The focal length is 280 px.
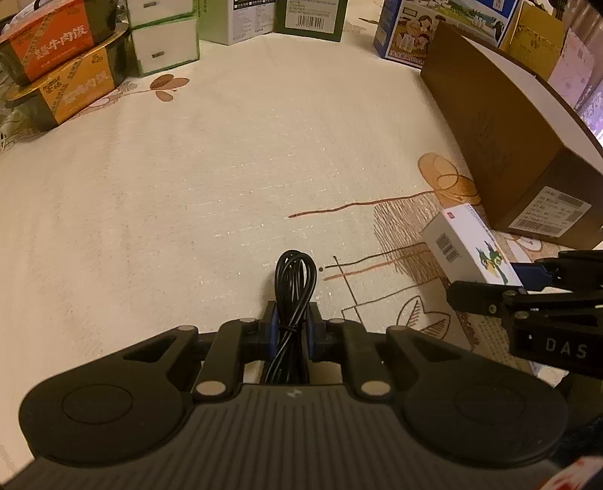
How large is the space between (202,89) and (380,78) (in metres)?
0.262

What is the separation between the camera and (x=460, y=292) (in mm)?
144

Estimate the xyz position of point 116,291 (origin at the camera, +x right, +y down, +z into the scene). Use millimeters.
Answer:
(-125, 37, 167)

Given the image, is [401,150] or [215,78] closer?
[401,150]

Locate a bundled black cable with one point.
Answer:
(295, 298)

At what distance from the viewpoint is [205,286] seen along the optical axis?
17.7cm

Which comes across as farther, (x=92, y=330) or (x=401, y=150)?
(x=401, y=150)

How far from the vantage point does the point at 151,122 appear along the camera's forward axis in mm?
264

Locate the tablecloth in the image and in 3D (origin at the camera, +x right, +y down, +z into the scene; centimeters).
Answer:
[189, 189], at (-8.6, -4.1, 21.9)

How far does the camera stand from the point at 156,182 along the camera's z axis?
0.220m

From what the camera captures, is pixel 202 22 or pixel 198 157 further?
pixel 202 22

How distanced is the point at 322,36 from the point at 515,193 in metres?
0.445

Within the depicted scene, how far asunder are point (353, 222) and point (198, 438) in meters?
0.192

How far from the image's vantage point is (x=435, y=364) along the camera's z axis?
64 mm

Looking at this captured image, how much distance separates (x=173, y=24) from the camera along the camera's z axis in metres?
0.280

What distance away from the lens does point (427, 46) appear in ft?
1.235

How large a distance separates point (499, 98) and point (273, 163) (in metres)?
0.247

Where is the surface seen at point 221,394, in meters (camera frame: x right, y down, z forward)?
(-0.017, 0.037, 0.058)

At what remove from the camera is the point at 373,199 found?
0.757ft
